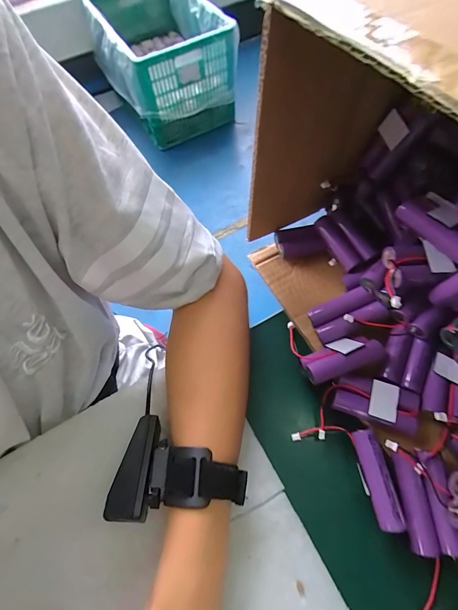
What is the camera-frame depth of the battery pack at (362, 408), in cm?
26.2
